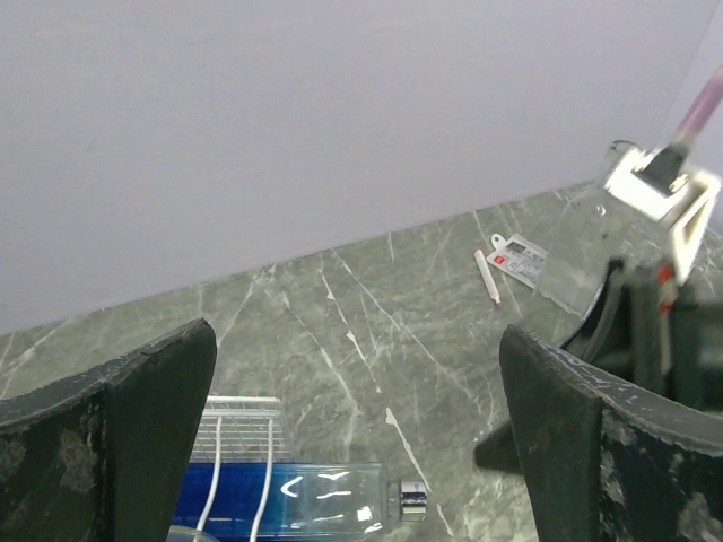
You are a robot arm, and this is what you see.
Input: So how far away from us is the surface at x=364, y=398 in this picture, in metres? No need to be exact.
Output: ~0.54 m
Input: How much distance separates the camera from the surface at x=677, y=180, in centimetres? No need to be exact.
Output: ~23 cm
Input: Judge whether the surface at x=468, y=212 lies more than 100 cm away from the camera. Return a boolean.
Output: False
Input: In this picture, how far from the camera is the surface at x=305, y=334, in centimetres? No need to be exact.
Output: ~61 cm
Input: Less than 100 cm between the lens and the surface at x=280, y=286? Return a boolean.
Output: True
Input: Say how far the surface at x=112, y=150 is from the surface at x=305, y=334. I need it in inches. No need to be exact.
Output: ~12 in
